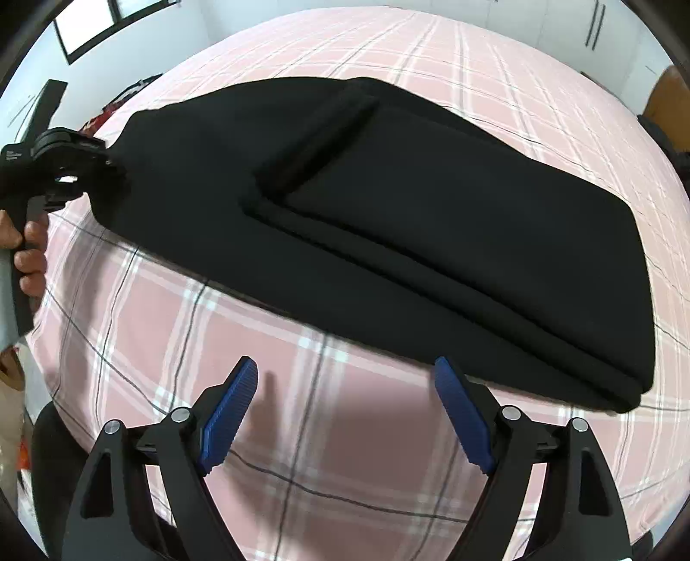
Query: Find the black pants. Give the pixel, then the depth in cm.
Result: x=387, y=225, 15.4 centimetres
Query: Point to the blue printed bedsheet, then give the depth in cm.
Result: I can't spot any blue printed bedsheet.
